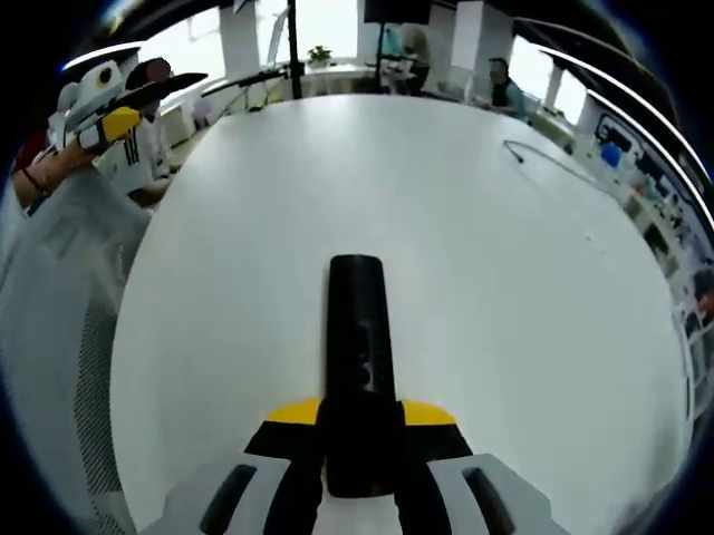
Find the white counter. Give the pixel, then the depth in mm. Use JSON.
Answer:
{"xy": [469, 223], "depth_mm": 208}

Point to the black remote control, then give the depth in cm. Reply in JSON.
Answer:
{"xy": [358, 346], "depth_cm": 11.9}

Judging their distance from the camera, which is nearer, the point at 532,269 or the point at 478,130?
the point at 532,269

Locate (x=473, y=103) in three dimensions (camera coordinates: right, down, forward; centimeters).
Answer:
(134.3, -215.6, 187.4)

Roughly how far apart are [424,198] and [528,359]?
179 mm

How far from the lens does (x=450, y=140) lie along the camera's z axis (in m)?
0.336

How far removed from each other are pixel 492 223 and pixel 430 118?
1.234 feet

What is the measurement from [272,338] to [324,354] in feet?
0.116

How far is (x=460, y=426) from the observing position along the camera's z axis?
0.114m

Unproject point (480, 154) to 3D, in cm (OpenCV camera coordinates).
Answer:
(20.7, -22.7, 31.6)

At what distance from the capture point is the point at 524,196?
0.253m

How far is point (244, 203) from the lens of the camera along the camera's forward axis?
219mm

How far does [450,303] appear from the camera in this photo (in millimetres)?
159

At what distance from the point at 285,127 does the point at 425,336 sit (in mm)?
431

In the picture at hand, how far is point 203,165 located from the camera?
28.5 cm

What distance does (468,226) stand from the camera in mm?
206

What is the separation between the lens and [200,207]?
8.61 inches

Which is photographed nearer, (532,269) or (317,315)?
(317,315)

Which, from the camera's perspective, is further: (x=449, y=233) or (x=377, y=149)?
(x=377, y=149)
